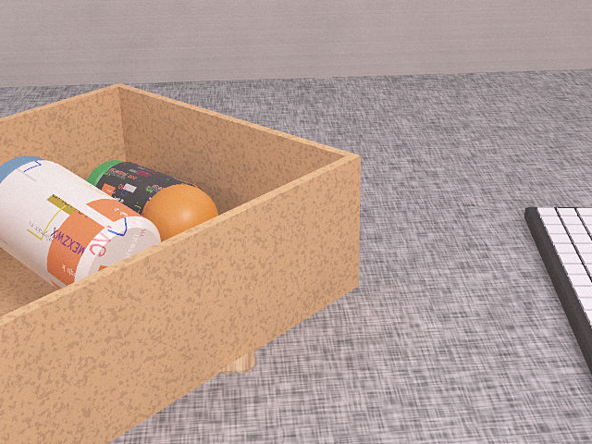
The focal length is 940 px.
<question>Depth comparison between the jar @ 59,221 and the spot at 241,122: which is farther? Use a full sentence.</question>
<answer>Of the pair the jar @ 59,221 and the spot at 241,122, the one farther out is the spot at 241,122.</answer>
<question>Is the spot at 87,250 more distant from the camera than 0.5 m?</question>
<answer>Yes.</answer>
<question>Is the distance from the camera to the spot at 117,144 smaller than the distance from the camera to the spot at 260,313?</question>
<answer>No.</answer>
<question>I want to know how far the spot at 373,276 is from the camera. [m] Use a full sentence.</question>
<answer>From the viewpoint of this photo, the spot at 373,276 is 0.815 m away.</answer>
<question>In this picture, how far from the camera is the spot at 263,339? [m] Use a full sentence.</question>
<answer>From the look of it, the spot at 263,339 is 0.717 m from the camera.</answer>
<question>does the spot at 270,309 sit further than 1.5 m away from the lens</question>
<answer>No.</answer>
